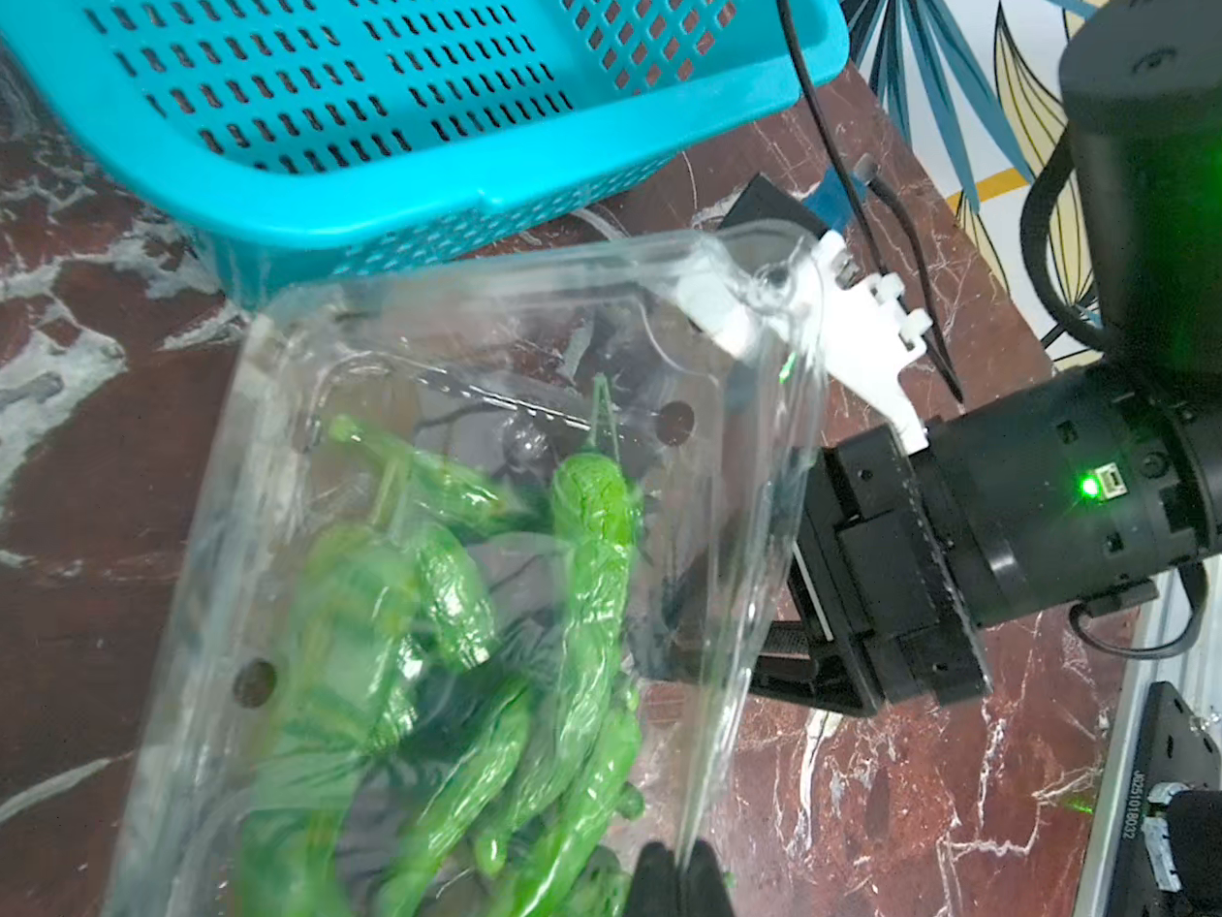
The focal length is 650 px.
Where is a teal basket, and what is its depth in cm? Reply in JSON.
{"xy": [451, 192], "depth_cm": 14.3}
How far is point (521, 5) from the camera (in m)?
0.315
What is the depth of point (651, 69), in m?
0.306
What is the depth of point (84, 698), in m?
0.166
